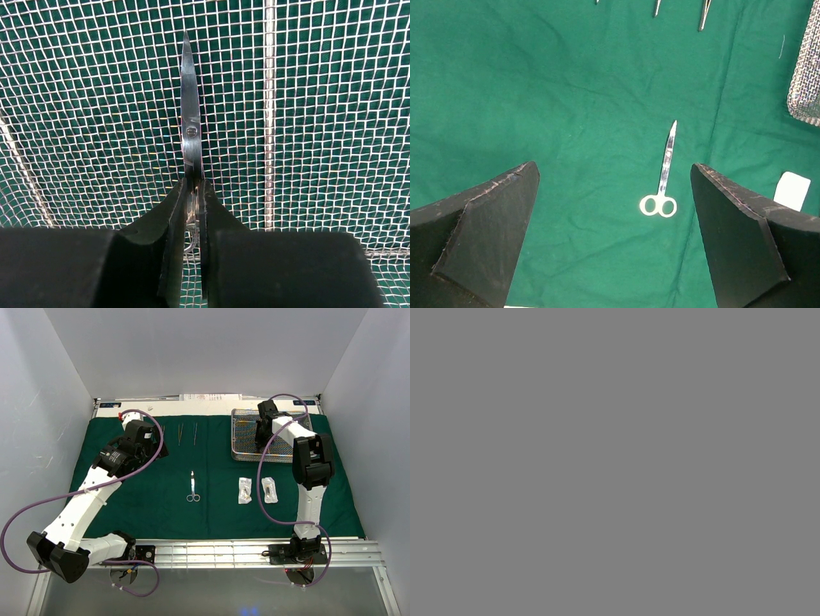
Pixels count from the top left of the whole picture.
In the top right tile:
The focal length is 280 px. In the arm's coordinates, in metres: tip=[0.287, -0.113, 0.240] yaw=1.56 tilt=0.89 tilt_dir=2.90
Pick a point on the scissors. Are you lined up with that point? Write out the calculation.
Scissors: pixel (666, 171)
Where the gripper would land, going straight down: (575, 146)
Offset right in the image ≈ 0.126 m
Offset up in the image ≈ -0.038 m
Image right, in the arm's axes = (cos(yaw), sin(yaw)) = (cos(1.56), sin(1.56)) = (0.011, 1.000)
Image up, in the arm's axes = (-sin(yaw), cos(yaw)) = (-1.000, 0.011)
Move = offset right × image right + offset up × image up = 0.126 × (0.011, 1.000) + (-0.038) × (-1.000, 0.011) = (0.039, 0.126) m
Target = tip + move = (0.287, -0.113) + (0.039, 0.126) = (0.326, 0.013) m
Length of the move = √(0.039² + 0.126²) = 0.132 m
Lined up (within 0.02 m)? 0.132 ≥ 0.02, so no
